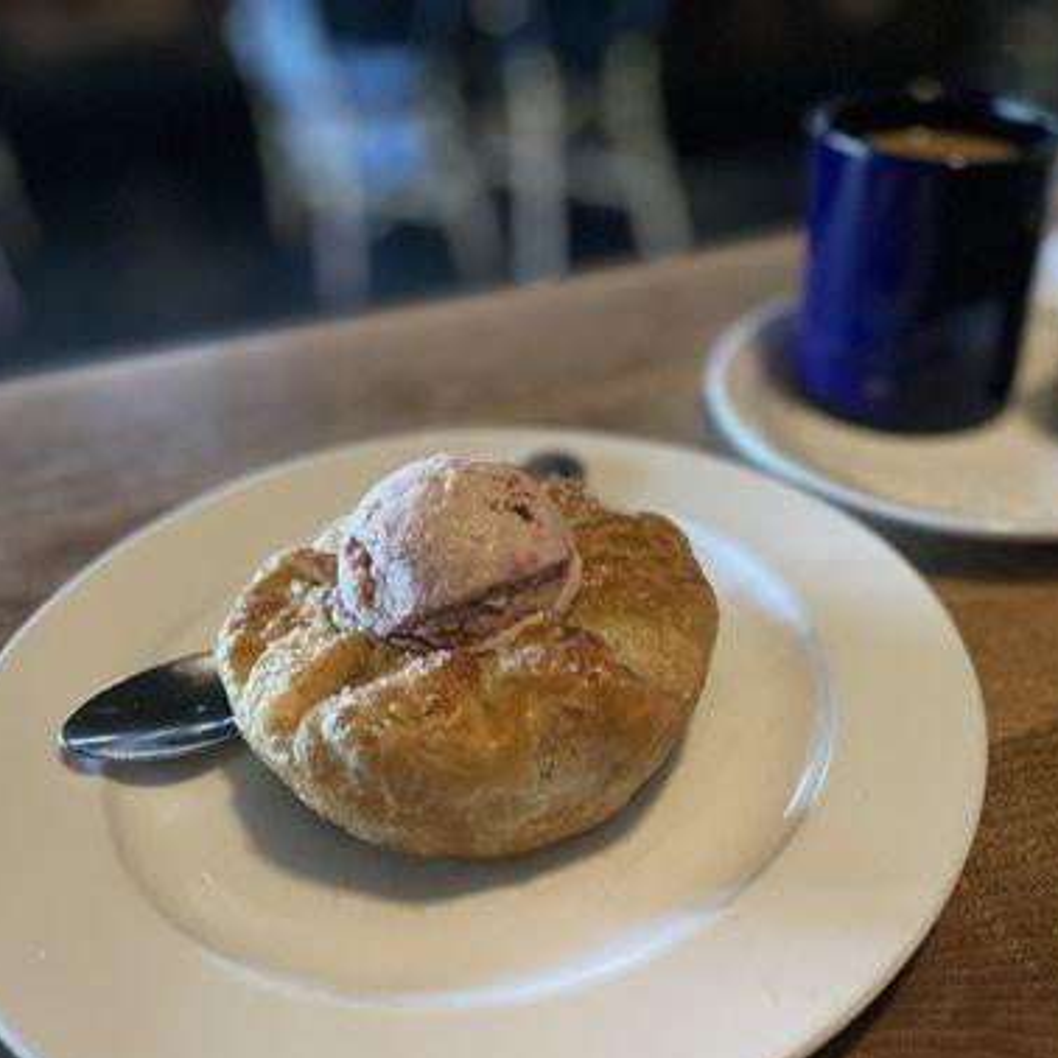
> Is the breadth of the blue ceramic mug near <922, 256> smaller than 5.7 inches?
Yes.
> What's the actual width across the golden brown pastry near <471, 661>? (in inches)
Roughly 4.5 inches.
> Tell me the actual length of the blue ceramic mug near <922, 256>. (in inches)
Roughly 4.1 inches.
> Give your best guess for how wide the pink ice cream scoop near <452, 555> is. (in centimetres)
Roughly 5.6 centimetres.
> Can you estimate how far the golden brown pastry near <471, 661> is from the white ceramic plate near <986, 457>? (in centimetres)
Roughly 21.4 centimetres.
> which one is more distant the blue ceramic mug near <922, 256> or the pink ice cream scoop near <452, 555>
The blue ceramic mug.
